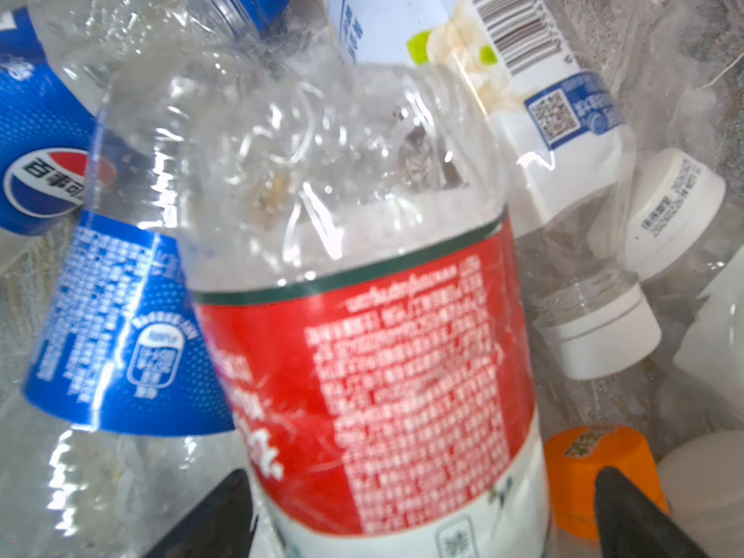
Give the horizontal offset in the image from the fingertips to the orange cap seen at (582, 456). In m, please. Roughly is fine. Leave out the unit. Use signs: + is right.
+0.04
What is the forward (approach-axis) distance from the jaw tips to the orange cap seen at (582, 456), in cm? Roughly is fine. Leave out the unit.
1
